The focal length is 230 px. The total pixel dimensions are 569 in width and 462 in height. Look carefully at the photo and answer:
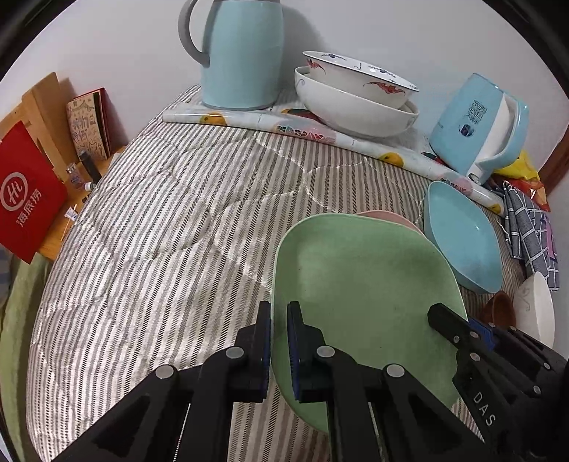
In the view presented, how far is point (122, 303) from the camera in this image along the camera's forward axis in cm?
14.4

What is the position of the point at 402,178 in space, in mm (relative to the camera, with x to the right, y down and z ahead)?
(162, -75, 277)

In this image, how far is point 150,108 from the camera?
1.425ft

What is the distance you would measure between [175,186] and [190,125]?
0.12 metres

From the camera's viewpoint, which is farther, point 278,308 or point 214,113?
point 214,113

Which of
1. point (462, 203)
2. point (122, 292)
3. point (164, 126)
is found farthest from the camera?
point (164, 126)

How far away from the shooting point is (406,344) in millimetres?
131

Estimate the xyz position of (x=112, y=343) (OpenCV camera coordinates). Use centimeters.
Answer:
(-13.7, 8.6, 12.4)

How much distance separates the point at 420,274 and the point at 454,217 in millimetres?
163

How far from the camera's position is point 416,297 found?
15.0cm

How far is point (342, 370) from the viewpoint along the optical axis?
0.207ft

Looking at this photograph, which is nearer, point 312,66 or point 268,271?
point 268,271

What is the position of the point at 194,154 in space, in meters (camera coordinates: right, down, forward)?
(-0.107, -0.094, 0.247)

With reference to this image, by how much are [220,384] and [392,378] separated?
57 millimetres

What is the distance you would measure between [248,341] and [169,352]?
97 mm

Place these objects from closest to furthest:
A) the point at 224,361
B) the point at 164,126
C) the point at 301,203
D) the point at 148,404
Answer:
the point at 148,404 < the point at 224,361 < the point at 301,203 < the point at 164,126

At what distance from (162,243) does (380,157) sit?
0.28 meters

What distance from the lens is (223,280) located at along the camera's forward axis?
0.560 ft

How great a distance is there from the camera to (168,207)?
20.2 centimetres

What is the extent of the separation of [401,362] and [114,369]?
0.22 metres

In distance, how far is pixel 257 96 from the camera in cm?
30.1

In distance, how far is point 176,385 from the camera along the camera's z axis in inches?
2.18

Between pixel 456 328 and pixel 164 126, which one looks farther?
pixel 164 126
